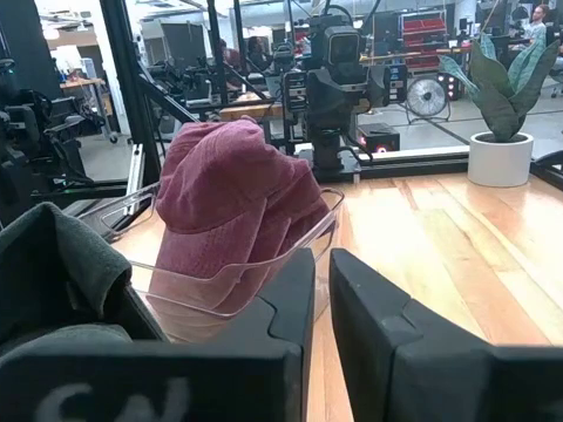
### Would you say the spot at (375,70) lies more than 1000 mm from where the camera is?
no

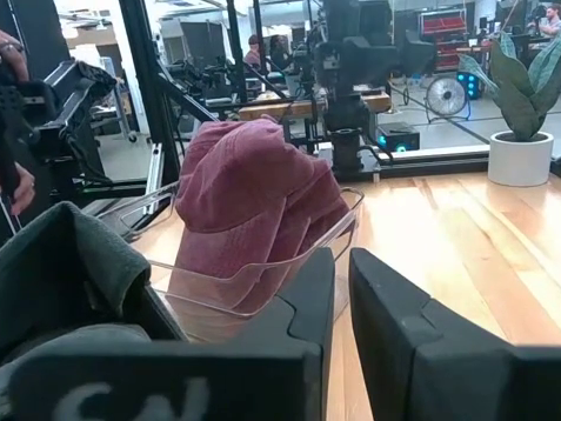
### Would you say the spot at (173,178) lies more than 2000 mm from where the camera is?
no

